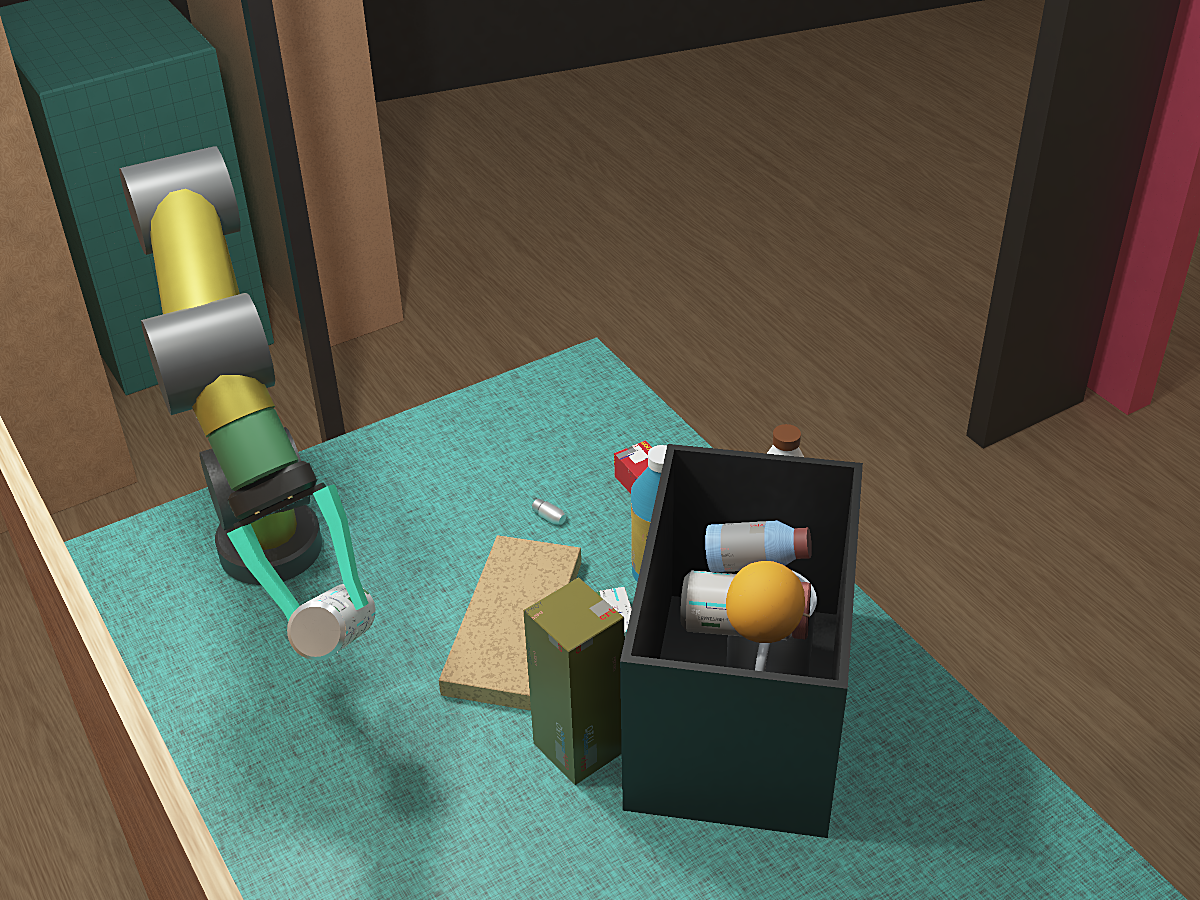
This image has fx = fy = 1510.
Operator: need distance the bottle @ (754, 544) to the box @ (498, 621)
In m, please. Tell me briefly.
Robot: I'd say 0.33 metres.
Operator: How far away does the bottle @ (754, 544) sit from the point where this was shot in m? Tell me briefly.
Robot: Roughly 1.47 metres.
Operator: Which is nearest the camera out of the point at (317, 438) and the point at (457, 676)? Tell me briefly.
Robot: The point at (457, 676) is closer.
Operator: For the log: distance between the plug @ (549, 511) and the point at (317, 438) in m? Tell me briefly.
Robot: About 1.58 metres.
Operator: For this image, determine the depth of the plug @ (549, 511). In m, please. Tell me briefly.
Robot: The depth is 1.78 metres.
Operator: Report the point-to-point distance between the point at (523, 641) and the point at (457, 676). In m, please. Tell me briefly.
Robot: The distance is about 0.08 metres.
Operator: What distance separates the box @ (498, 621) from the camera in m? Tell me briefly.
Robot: It's 1.64 metres away.
